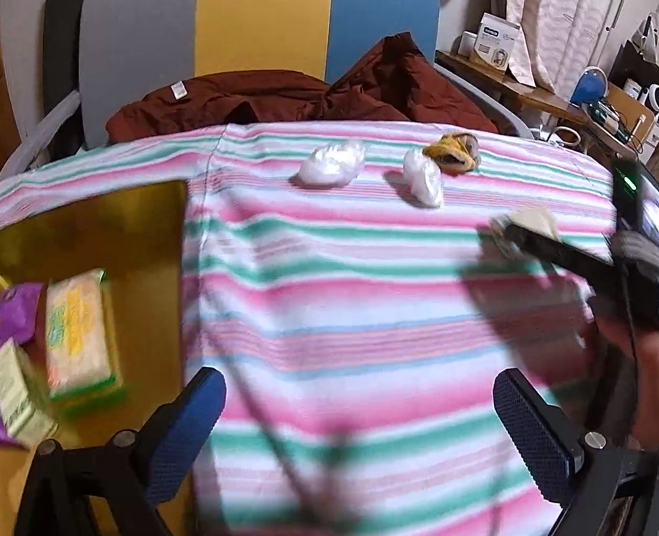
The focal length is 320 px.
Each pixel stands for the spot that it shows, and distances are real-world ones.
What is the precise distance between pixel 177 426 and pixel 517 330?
0.250 m

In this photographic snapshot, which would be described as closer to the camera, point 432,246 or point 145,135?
point 432,246

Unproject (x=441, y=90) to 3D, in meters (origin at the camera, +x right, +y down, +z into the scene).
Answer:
(0.282, -0.466, 0.712)

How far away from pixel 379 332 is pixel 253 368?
0.088m

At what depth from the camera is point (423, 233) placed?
0.974ft

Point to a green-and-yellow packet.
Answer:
(81, 336)

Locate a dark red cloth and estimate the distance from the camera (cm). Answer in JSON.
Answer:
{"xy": [308, 98], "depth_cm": 80.3}

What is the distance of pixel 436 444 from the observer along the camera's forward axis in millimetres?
165

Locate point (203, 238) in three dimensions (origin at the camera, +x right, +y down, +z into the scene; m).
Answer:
(-0.107, -0.025, 0.259)

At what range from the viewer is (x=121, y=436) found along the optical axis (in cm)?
6.6

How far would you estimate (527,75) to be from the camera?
971 mm

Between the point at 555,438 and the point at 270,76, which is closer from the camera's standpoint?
the point at 555,438

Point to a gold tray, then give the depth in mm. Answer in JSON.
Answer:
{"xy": [82, 234], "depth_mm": 233}

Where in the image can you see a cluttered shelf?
(617, 102)

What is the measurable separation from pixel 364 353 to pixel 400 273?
0.081m

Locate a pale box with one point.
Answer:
(20, 393)

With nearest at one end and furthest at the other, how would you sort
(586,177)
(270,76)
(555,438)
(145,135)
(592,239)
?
(555,438)
(592,239)
(586,177)
(145,135)
(270,76)

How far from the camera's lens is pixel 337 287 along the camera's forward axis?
23.7 centimetres

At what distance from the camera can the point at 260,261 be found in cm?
25.4

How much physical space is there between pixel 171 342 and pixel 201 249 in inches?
3.28

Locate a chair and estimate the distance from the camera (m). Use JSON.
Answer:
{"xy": [267, 14], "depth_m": 0.671}

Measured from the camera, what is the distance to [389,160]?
0.381 metres

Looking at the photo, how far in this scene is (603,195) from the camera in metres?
0.458
